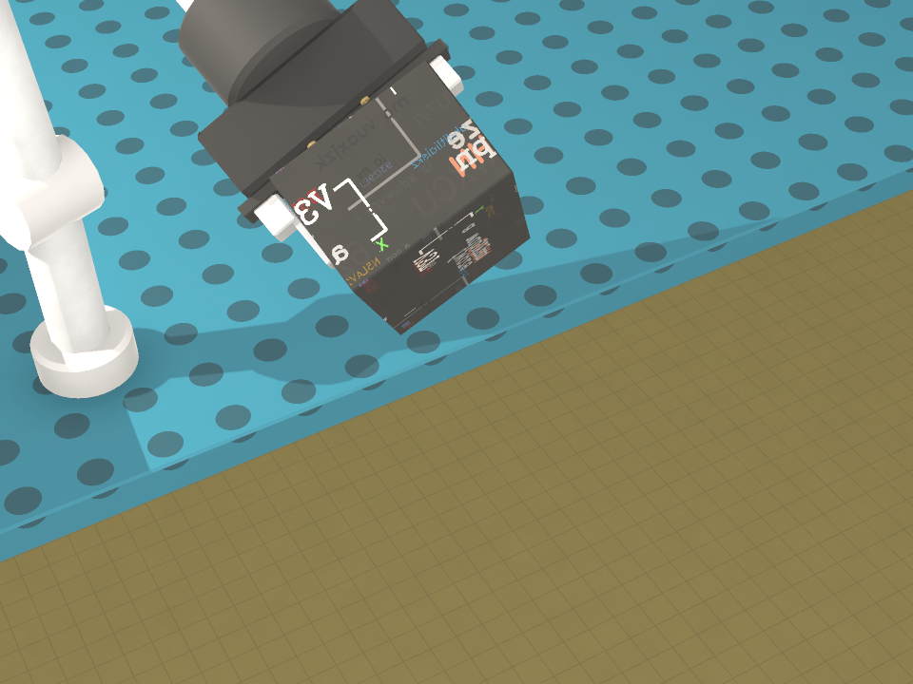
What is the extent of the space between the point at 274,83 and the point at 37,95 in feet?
1.00

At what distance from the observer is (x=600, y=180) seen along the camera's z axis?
127.7 centimetres

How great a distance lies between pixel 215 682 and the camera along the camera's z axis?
180.6cm

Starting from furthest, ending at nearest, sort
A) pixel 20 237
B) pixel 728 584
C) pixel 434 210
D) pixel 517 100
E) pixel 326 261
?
pixel 728 584
pixel 517 100
pixel 20 237
pixel 326 261
pixel 434 210

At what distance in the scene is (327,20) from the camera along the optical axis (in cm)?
72.0

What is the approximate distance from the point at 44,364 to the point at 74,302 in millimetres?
61

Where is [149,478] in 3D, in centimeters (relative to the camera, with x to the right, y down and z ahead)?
(-21.8, 9.7, 104.4)

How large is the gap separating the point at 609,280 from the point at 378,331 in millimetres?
191

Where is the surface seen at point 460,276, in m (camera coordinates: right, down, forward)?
(0.002, -0.034, 0.761)

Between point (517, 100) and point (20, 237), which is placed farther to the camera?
point (517, 100)

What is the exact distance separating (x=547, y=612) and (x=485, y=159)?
1.30 m

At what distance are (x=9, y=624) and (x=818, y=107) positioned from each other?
119.8cm

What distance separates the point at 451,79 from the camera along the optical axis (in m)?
0.72

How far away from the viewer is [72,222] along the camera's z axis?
1.01 meters

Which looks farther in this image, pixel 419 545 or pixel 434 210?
pixel 419 545

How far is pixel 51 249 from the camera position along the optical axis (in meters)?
1.02

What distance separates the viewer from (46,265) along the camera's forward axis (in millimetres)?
1025

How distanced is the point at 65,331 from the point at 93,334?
0.070 ft

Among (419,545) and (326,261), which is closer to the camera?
(326,261)

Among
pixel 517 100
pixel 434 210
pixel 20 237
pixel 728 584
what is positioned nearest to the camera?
pixel 434 210

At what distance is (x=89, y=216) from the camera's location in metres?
1.26

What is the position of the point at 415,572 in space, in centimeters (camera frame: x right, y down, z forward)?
(-5.4, 30.2, 192.3)

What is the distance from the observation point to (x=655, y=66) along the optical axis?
4.616 feet
